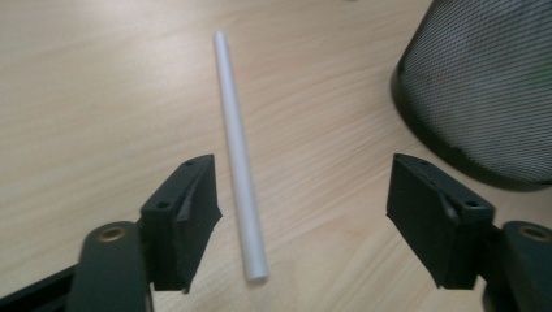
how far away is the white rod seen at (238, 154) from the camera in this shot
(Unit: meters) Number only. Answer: 0.200
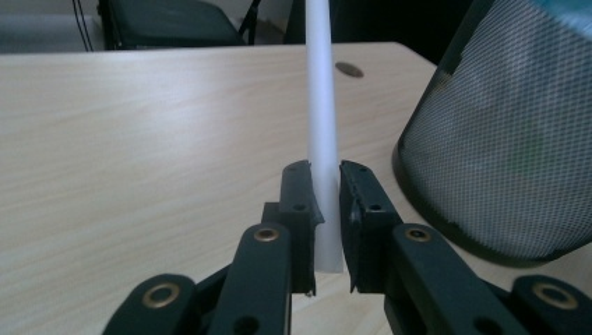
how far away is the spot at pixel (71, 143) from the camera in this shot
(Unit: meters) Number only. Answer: 0.232
